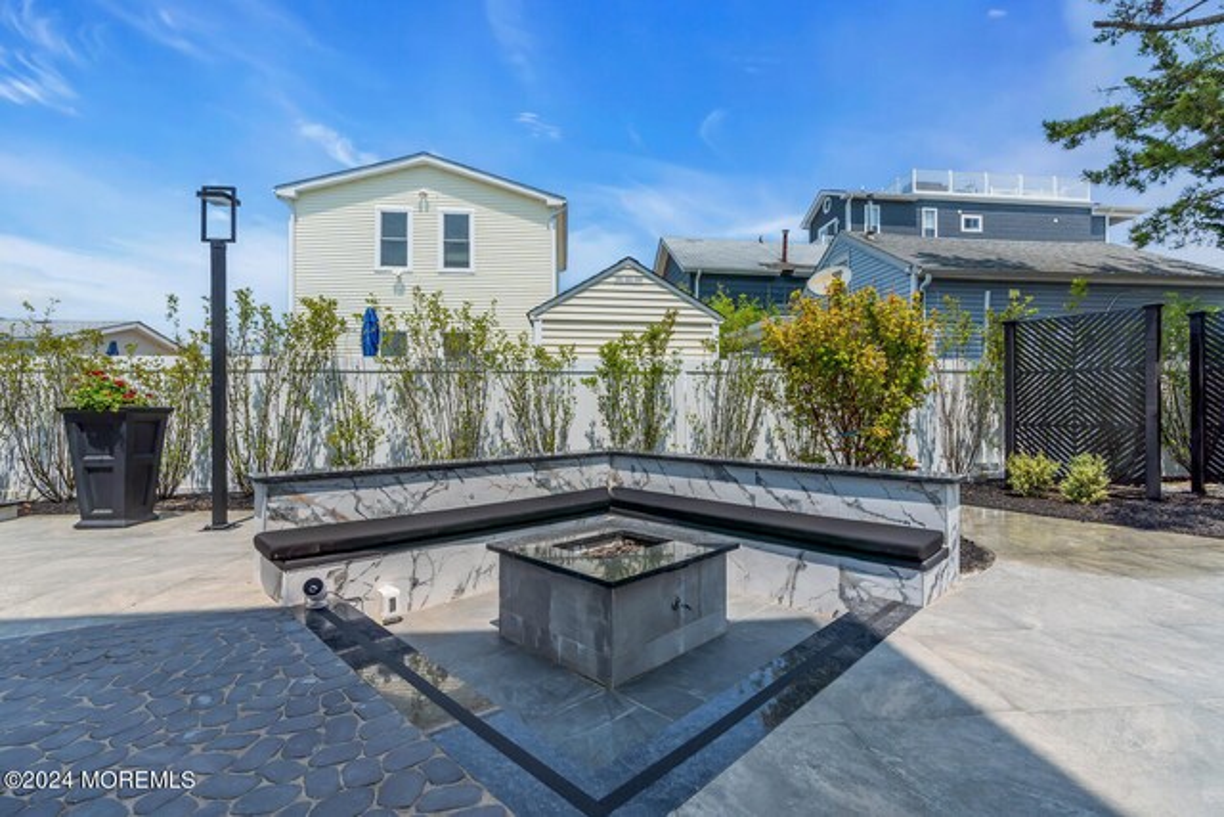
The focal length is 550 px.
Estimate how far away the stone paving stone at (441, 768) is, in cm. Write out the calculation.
Edges: (422, 770), (461, 770)
True size ≈ 12.5 cm
Size in pixels = 461 - 422 = 39 px
Distance = focal length × true size / size in pixels = 550 × 12.5 / 39 = 176.3 cm
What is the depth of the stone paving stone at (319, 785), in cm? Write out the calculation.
Edges: (304, 783), (340, 783)
True size ≈ 11.0 cm
Size in pixels = 340 - 304 = 36 px
Distance = focal length × true size / size in pixels = 550 × 11.0 / 36 = 168.1 cm
